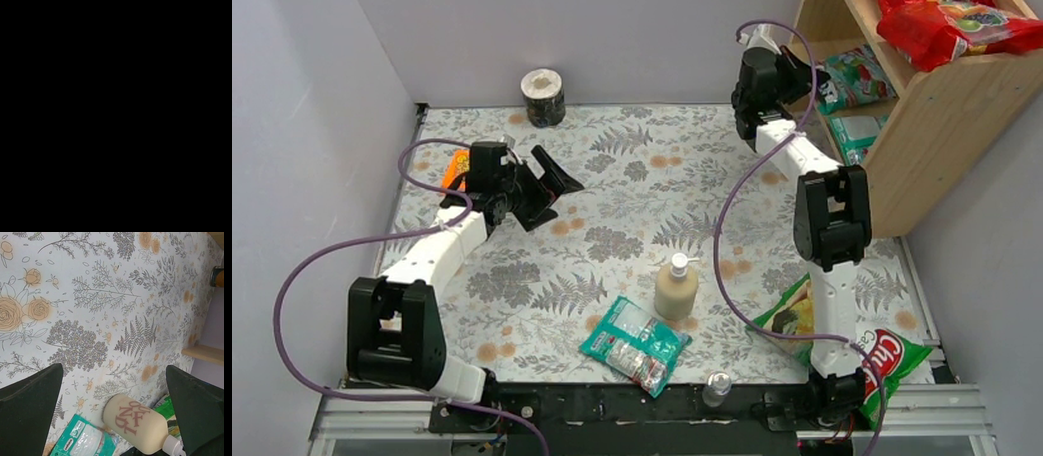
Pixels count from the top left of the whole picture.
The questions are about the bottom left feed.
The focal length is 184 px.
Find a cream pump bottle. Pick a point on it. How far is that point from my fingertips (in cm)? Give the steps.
Where the fingertips would meet: pixel (113, 367), depth: about 14.9 cm
Cream pump bottle: pixel (140, 423), depth: about 33.3 cm
Ahead = object depth - fingertip depth = 33.3 - 14.9 = 18.4 cm
Right of the fingertips: about 4.7 cm
Down from the fingertips: about 12.4 cm
Distance = sqrt(ahead^2 + right^2 + down^2) = sqrt(18.4^2 + 4.7^2 + 12.4^2) = 22.7 cm
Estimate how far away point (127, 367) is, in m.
0.415
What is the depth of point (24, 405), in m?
0.088
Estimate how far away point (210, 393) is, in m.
0.085
